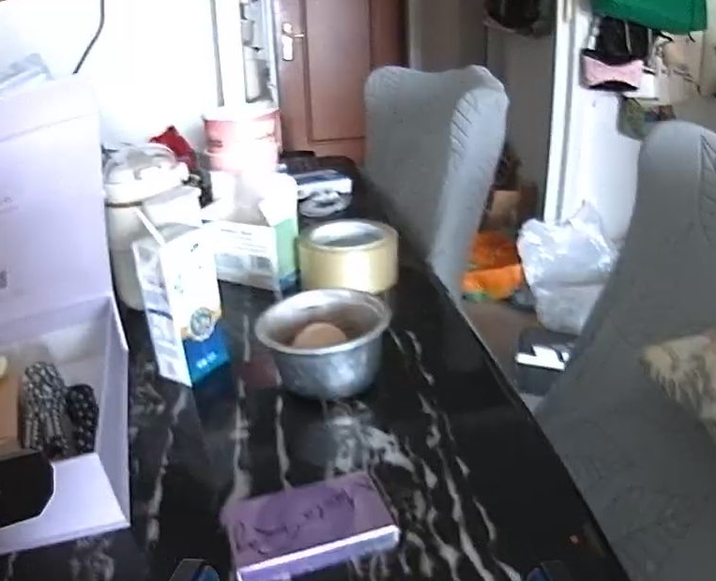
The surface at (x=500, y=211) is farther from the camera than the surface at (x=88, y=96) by one hundred eighty-three centimetres.
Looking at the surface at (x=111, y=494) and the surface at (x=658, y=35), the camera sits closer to the surface at (x=111, y=494).
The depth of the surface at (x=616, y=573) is twenty-seven centimetres.
